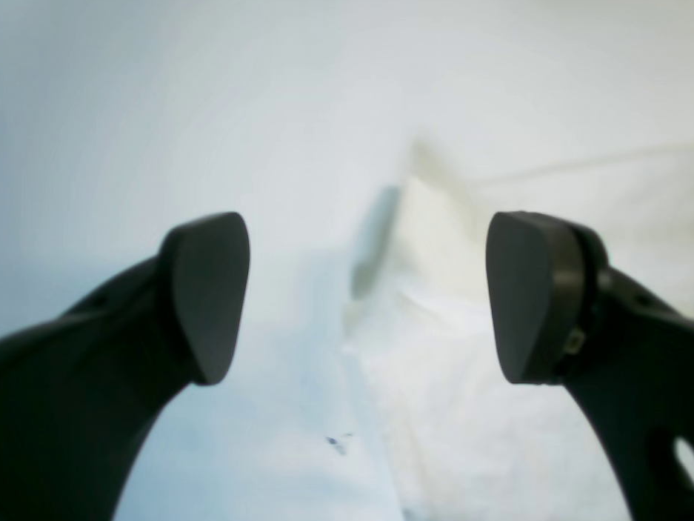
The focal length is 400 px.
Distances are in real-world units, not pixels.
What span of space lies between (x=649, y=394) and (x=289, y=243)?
0.188 meters

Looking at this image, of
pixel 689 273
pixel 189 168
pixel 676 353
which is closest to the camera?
pixel 676 353

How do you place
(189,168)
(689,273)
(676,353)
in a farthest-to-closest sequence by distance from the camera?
(189,168) > (689,273) > (676,353)

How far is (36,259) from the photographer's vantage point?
11.98 inches

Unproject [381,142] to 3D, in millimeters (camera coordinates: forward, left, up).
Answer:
(203, -18, 59)

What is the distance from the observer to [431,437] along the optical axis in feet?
0.700

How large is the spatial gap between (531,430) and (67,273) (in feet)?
1.028

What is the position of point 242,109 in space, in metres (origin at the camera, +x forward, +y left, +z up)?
(0.229, 0.057, 0.084)

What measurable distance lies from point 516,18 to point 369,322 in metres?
0.160

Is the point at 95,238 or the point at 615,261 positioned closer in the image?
the point at 615,261

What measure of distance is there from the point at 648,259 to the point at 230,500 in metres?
0.283

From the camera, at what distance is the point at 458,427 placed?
0.679 feet

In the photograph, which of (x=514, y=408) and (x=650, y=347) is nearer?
(x=650, y=347)

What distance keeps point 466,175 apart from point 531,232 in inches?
4.64

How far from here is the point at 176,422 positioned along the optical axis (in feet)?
0.916

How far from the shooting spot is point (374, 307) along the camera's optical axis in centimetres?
21.5

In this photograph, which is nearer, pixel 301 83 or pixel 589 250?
pixel 589 250

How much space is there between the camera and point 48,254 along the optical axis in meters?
0.299

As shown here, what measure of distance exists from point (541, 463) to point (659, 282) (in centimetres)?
10.5

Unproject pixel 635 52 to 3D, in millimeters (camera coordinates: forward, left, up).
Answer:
(158, -121, 87)

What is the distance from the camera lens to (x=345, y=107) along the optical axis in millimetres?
207

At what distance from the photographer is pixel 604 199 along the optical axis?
0.557 feet

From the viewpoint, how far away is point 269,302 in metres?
0.238
